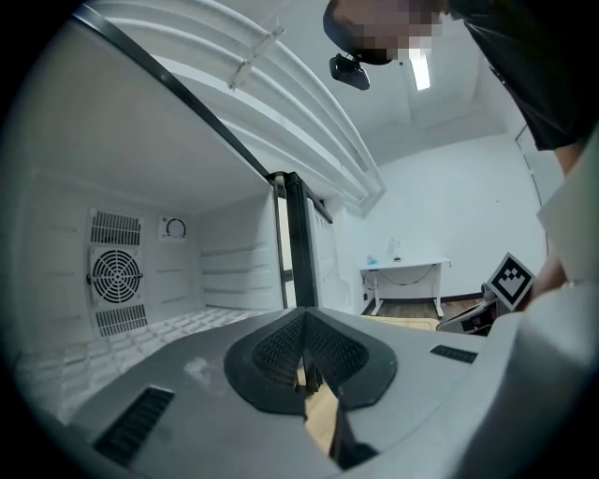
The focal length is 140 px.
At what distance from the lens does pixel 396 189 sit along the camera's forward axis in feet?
6.818

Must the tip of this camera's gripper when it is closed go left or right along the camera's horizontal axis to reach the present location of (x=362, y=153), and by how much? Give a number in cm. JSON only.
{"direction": "right", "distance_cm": 58.4}

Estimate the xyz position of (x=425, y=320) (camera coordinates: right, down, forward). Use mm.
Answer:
(483, 320, 406)

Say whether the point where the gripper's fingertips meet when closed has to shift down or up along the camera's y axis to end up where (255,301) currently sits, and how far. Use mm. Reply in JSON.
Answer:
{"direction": "down", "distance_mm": 61}

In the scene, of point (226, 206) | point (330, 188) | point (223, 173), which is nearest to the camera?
point (223, 173)

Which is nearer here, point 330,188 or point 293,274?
point 293,274

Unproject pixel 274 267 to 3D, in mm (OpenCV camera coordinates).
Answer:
(-49, 48, 242)

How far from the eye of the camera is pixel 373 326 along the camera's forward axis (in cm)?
7.2

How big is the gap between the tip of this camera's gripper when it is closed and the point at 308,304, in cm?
14.2

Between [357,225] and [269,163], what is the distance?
161.2 cm

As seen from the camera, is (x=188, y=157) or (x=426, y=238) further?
(x=426, y=238)

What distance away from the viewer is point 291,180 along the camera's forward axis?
0.865 ft

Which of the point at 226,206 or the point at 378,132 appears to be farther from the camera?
the point at 378,132

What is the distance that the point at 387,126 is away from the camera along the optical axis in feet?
5.669

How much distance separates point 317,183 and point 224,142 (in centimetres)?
138.5

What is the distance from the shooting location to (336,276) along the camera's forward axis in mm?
554

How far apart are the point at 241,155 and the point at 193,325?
0.268 metres

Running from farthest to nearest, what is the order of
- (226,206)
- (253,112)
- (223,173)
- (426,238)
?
(426,238) > (253,112) > (226,206) > (223,173)

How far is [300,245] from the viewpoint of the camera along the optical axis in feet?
0.817

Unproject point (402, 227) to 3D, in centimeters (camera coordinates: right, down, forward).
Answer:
(163.0, -19.0, 201.9)

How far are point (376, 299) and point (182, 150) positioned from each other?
252.3 cm

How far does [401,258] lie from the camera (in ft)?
6.562

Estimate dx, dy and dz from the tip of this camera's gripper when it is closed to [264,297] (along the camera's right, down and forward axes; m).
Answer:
(-0.076, 0.052, 0.129)

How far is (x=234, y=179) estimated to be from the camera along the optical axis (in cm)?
20.1

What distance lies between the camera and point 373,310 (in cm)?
190.4

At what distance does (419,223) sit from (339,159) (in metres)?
1.673

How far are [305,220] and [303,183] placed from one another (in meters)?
0.079
